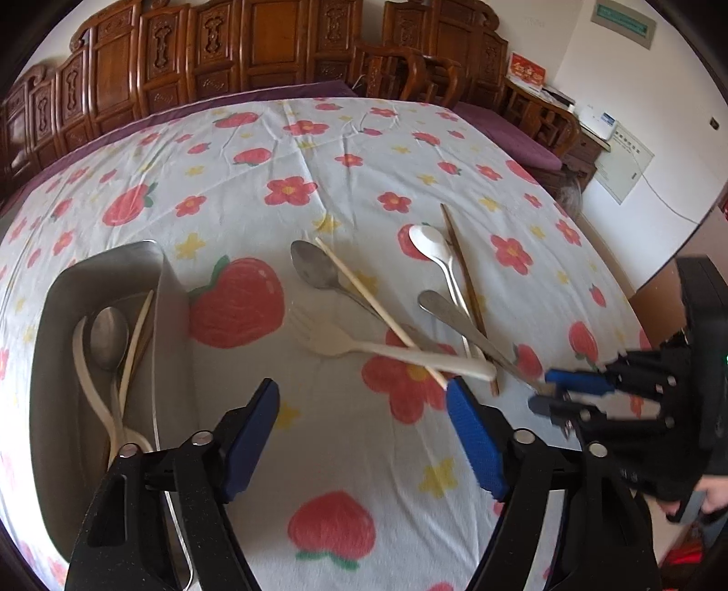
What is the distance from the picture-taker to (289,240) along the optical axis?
22.6 centimetres

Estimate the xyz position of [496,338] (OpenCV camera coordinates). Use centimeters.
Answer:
(10.7, 2.4, 20.7)

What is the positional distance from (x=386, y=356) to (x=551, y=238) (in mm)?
291

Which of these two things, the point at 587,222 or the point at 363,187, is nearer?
the point at 363,187

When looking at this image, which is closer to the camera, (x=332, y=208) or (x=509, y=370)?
(x=509, y=370)

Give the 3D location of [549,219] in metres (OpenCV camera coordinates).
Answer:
(0.275, -0.134, 0.332)

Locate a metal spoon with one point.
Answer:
(108,337)

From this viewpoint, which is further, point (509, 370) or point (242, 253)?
point (242, 253)

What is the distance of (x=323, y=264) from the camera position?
209 mm

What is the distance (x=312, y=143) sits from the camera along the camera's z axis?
1.071 feet

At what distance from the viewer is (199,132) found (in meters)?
0.33

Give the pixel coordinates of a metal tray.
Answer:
(59,373)

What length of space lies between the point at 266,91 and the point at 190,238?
3.064 ft

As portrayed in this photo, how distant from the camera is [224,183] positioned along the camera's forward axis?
0.26m

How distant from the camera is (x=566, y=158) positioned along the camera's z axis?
0.99m

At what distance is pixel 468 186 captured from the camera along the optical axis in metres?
0.33

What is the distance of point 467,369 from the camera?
17.6cm

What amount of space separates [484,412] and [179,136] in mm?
527

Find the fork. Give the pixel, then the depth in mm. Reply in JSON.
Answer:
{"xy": [459, 321], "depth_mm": 206}

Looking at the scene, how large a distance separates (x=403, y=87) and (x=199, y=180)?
25.57 inches
